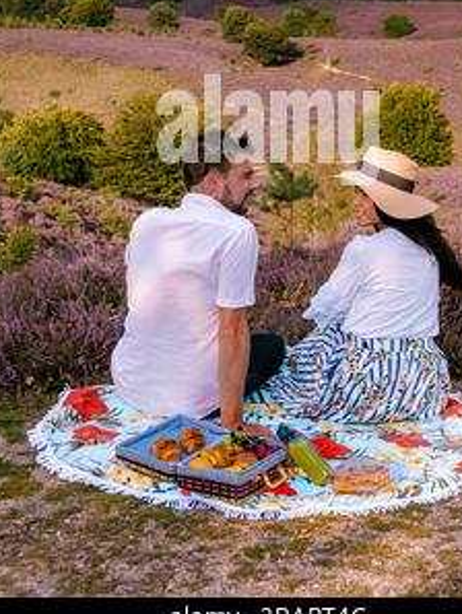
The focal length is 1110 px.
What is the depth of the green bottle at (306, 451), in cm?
442.8
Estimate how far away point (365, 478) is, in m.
4.36
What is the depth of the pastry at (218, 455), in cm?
426.2
